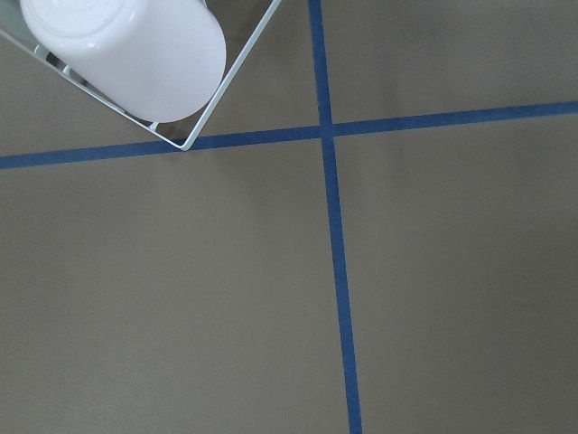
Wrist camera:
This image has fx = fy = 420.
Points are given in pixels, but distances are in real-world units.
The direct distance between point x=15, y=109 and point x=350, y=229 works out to 10.9 inches.
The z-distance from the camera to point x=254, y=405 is 13.0 inches.
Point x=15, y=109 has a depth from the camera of 12.8 inches.
